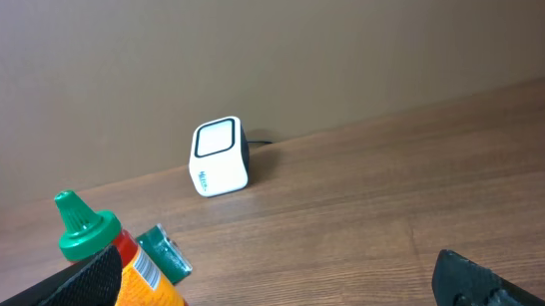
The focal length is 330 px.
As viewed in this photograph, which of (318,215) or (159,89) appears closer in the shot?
(318,215)

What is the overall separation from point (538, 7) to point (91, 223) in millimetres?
658

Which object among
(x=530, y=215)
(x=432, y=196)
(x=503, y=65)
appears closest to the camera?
(x=530, y=215)

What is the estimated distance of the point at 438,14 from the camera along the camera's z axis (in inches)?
19.91

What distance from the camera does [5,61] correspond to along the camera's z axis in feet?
2.013

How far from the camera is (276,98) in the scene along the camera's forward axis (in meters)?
0.599

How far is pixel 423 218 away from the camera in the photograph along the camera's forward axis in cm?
34.7

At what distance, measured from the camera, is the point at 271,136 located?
0.638 m

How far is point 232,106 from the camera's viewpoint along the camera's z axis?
615 mm

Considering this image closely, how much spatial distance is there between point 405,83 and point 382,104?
2.07 inches

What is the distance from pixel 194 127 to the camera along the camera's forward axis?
64.4 cm

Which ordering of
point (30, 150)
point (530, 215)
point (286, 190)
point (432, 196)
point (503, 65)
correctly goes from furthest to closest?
point (30, 150)
point (503, 65)
point (286, 190)
point (432, 196)
point (530, 215)

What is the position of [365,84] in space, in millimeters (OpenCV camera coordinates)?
(166, -123, 571)

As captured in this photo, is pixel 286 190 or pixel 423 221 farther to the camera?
pixel 286 190

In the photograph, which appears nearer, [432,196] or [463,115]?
[432,196]

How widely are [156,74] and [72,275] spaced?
0.577 metres

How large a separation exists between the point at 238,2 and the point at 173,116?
248 mm

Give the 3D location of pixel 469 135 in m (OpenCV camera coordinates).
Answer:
(0.282, -0.026, 0.455)

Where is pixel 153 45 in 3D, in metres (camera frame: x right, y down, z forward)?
(-0.212, -0.192, 0.574)

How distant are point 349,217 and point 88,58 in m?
0.543

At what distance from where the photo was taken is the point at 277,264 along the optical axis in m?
0.355

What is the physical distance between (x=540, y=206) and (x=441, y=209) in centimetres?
8.8

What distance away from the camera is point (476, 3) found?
0.493 metres
